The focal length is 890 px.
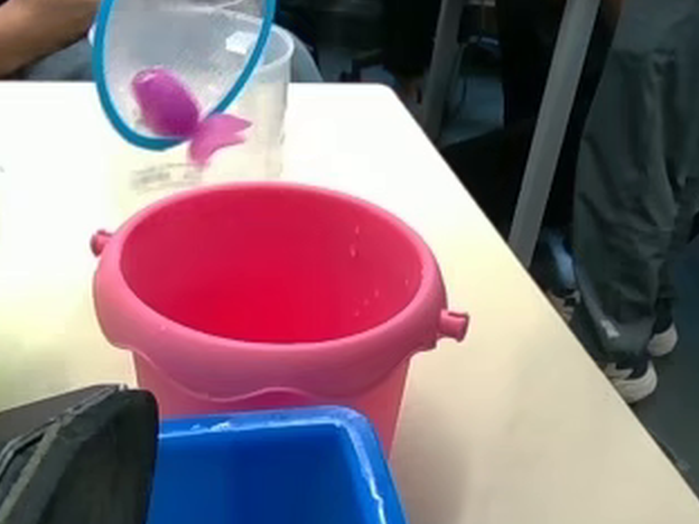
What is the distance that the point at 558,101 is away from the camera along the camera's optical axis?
1.343 metres

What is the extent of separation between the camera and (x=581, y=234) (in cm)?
136.3

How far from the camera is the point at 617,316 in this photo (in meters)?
1.386

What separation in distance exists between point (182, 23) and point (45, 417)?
0.844 ft

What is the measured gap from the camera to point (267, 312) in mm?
333

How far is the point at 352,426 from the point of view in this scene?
0.233 metres

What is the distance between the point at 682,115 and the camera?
1.208 metres

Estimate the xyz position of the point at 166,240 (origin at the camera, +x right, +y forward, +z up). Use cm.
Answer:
(-6.1, 30.2, 0.6)

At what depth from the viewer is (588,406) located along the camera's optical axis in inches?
14.84

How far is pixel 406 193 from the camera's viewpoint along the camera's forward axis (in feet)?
1.793

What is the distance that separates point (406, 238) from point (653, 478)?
14.4 centimetres

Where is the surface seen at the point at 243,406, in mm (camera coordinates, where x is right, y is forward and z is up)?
(-30, 247, -41)

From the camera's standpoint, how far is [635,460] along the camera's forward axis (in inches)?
13.68

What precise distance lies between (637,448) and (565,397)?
0.134 feet

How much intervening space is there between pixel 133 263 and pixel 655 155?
1.088 m

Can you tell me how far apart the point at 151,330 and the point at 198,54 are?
4.50 inches

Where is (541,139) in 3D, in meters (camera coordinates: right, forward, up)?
(0.299, 1.390, 0.188)

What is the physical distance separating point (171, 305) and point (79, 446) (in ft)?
0.787
